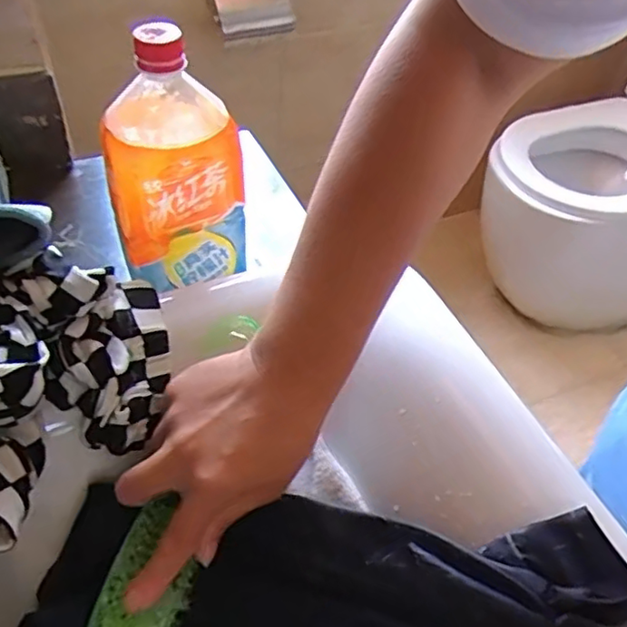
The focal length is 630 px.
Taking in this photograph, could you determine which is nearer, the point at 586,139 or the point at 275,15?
the point at 275,15

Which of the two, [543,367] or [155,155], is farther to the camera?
[543,367]

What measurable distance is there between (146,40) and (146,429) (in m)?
0.245

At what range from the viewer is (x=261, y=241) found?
1.019 meters

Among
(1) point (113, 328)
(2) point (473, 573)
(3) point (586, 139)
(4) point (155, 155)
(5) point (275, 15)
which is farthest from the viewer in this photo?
(3) point (586, 139)

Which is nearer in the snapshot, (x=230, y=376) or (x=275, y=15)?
(x=230, y=376)

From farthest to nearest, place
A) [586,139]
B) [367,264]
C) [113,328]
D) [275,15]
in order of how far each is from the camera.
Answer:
[586,139], [275,15], [113,328], [367,264]

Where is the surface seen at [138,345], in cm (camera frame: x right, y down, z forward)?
(-10.4, 1.9, 37.6)

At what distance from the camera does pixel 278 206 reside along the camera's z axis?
3.237ft

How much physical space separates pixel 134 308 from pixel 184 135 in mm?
183

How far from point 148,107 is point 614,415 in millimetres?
414

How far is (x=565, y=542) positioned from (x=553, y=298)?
1.019 m

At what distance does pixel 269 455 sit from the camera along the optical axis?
1.084 ft

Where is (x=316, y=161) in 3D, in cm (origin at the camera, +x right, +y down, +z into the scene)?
(0.6, -33.0, 137.8)

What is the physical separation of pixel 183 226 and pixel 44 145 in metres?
0.310

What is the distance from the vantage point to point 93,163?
2.308 feet

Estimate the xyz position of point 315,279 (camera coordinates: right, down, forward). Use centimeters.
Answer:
(0.1, -1.7, 32.6)

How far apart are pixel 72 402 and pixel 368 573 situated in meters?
0.187

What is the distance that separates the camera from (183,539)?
0.333m

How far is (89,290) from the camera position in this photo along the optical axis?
346mm

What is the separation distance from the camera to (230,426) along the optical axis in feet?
1.073

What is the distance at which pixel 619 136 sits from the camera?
1326 mm

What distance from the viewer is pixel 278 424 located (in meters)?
0.330
